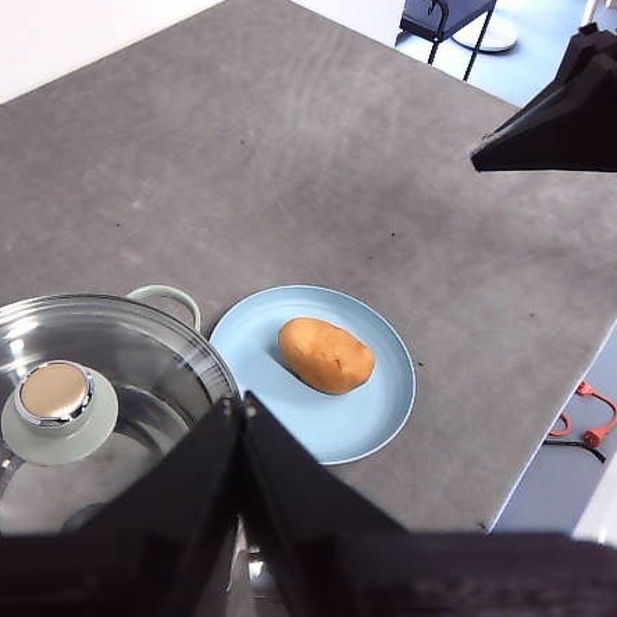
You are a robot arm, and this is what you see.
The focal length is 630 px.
(1) Please work out how wide the potato at [321, 353] is.
Solution: 59 mm
(2) Camera distance of the potato at [321, 353]?
Solution: 583 mm
(3) How long would the potato at [321, 353] be if I held it up to a ruler?
Solution: 93 mm
